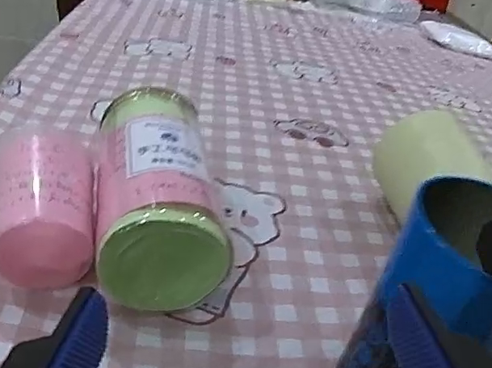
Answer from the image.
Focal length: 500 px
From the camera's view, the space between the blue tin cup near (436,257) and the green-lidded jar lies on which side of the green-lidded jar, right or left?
Right.

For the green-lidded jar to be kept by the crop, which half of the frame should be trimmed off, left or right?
Right.

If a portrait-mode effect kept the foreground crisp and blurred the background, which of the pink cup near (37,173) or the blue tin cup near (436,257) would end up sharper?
The blue tin cup.

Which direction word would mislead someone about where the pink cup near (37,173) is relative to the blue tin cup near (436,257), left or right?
Right.

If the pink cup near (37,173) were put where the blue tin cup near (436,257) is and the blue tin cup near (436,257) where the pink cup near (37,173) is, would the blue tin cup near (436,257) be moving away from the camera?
Yes.

